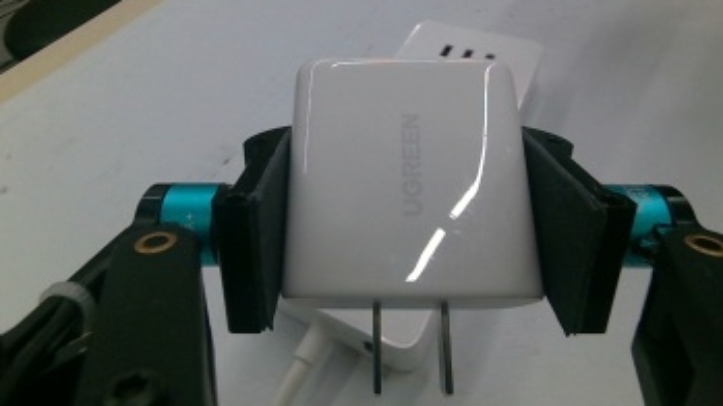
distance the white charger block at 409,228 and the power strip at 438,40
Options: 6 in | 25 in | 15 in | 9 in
9 in
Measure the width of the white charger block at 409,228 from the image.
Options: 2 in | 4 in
2 in
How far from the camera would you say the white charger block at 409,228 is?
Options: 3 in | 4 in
4 in
